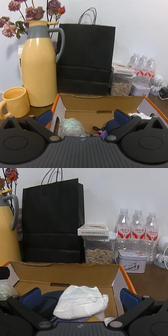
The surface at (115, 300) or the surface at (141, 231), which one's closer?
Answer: the surface at (115, 300)
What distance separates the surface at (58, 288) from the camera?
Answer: 32.0 cm
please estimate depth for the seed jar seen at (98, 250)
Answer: 41.9 cm
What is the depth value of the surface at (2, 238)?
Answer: 34.3 cm
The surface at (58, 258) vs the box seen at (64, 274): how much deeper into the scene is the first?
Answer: 14.0 cm
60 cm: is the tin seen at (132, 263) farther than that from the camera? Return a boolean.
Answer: false
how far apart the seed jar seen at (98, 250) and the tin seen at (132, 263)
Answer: 12.7 cm
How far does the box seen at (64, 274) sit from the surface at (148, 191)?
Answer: 48.7 cm
